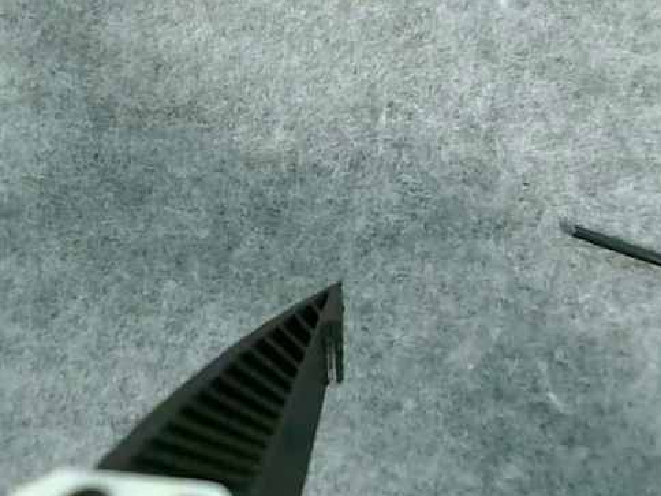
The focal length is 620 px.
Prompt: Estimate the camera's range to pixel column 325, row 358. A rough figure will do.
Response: About 12 cm.

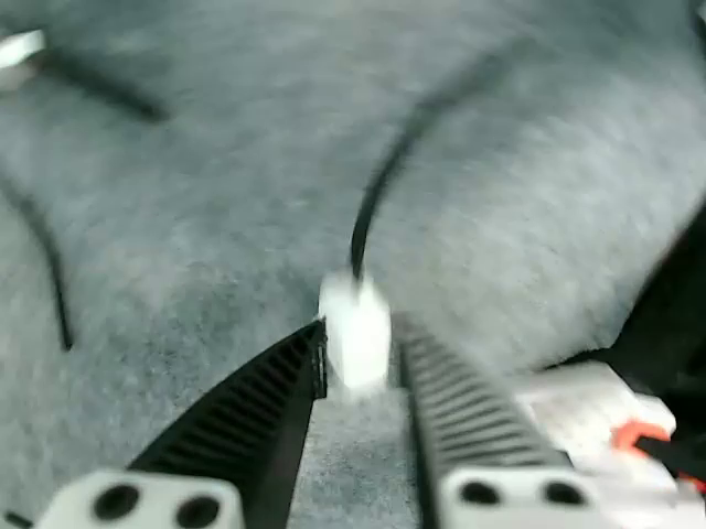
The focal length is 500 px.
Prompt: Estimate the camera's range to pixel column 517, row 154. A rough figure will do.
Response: About 19 cm.

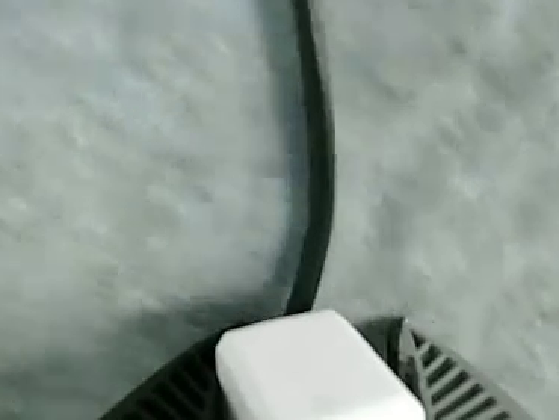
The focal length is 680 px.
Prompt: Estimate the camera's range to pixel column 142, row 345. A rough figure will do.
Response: About 11 cm.

